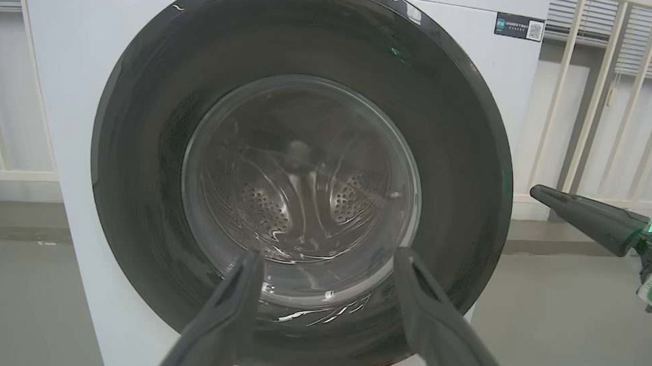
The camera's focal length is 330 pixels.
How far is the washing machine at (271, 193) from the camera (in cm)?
41.2
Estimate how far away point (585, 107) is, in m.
1.473
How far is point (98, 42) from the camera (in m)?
0.355
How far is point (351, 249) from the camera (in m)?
0.509
